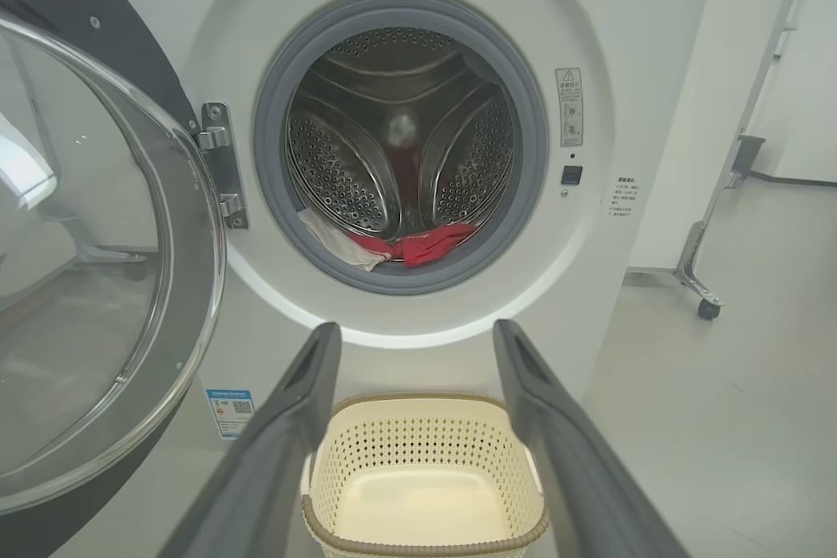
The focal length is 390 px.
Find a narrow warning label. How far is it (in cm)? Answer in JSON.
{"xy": [567, 76], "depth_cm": 38.7}
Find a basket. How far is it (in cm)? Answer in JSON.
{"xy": [422, 487], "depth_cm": 55.3}
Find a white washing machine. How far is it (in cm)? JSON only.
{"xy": [404, 112], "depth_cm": 67.7}
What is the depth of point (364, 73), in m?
0.637
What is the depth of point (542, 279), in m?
0.486
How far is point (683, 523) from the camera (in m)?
0.520
